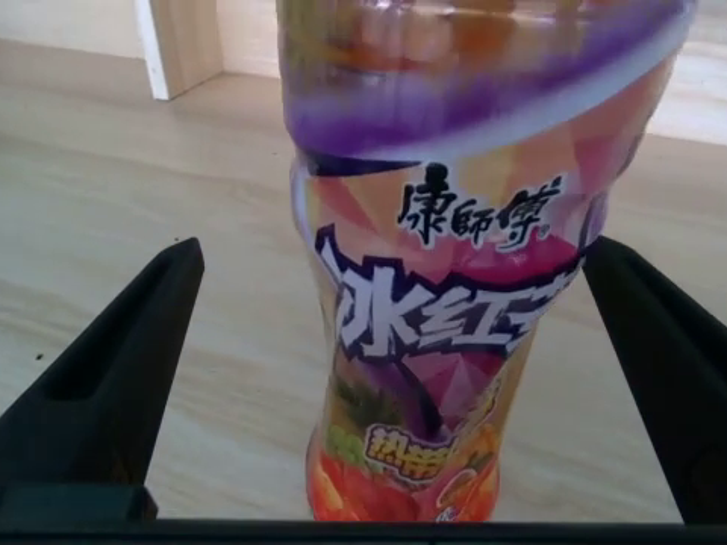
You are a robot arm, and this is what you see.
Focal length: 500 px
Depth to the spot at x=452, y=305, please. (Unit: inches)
~3.1 inches
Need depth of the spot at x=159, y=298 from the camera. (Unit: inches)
~3.8 inches
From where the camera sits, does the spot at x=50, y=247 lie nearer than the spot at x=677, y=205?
yes
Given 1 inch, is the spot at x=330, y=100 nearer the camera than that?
no
